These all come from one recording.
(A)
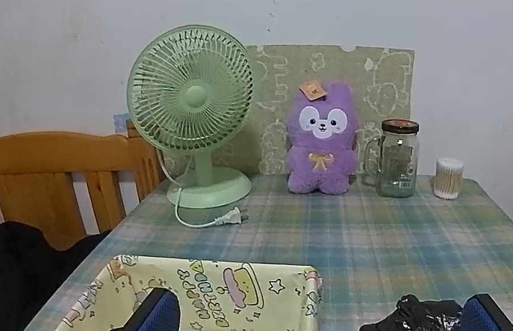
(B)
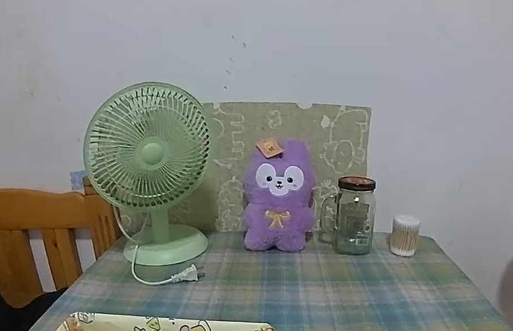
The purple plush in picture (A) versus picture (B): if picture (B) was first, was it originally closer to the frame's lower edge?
yes
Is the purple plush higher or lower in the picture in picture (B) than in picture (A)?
lower
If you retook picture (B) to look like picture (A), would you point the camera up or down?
down
